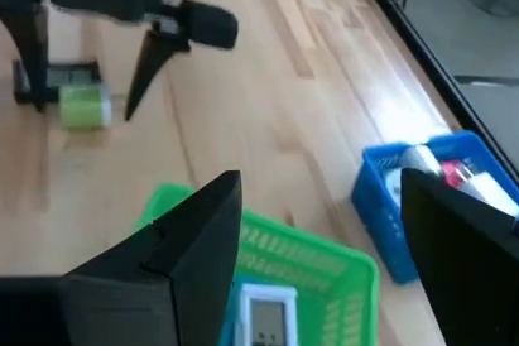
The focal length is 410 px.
1. Along the gripper's pointing direction, would the green tray at x=323, y=258 lie beyond a 20 cm advance?
No.
2. by how far is the green tray at x=323, y=258 above or below the gripper axis in the wrist cam image
Round it.
Down: 13 cm.
